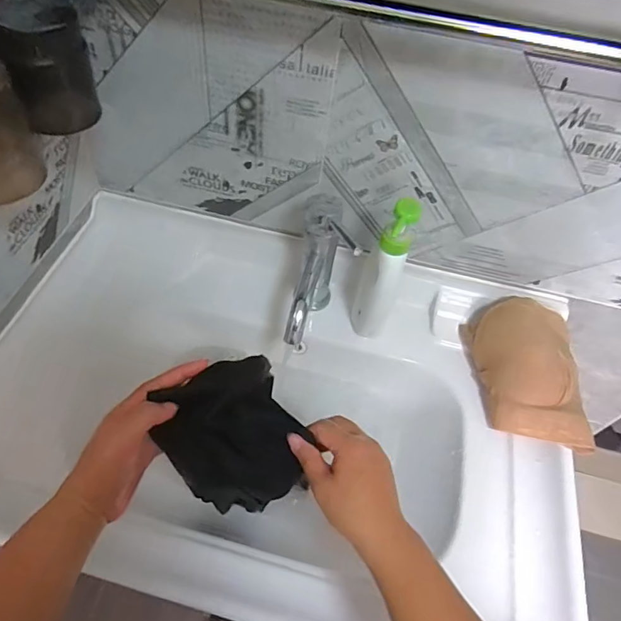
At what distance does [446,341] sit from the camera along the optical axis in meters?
0.67

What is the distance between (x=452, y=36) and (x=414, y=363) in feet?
1.34

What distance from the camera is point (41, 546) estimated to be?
0.31m

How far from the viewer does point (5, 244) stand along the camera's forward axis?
1.786 ft

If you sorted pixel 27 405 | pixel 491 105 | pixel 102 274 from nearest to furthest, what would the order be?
pixel 491 105 → pixel 27 405 → pixel 102 274

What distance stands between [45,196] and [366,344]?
19.28 inches

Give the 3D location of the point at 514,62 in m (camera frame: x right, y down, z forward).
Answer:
(0.191, -0.233, 0.454)

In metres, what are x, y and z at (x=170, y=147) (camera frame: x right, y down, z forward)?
(-0.188, -0.218, 0.623)

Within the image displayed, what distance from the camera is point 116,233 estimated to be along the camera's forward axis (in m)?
0.66

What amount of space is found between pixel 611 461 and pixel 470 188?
4.551ft

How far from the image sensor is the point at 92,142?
25.77 inches

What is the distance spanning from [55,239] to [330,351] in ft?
1.41

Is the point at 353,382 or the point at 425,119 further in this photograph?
the point at 353,382

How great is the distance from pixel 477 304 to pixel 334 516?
434 millimetres

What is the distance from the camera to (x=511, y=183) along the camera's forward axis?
1.838 ft

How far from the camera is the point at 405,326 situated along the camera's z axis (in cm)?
69.7

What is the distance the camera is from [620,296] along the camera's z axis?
2.135ft

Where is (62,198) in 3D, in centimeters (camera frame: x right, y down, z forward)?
(-34.1, -15.4, 63.0)

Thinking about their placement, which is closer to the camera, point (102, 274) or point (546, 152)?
point (546, 152)

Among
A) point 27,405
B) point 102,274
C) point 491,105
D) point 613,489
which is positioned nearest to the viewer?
point 491,105

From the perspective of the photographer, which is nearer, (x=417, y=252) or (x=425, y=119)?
(x=425, y=119)

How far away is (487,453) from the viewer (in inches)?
23.01

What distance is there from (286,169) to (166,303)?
0.892 feet
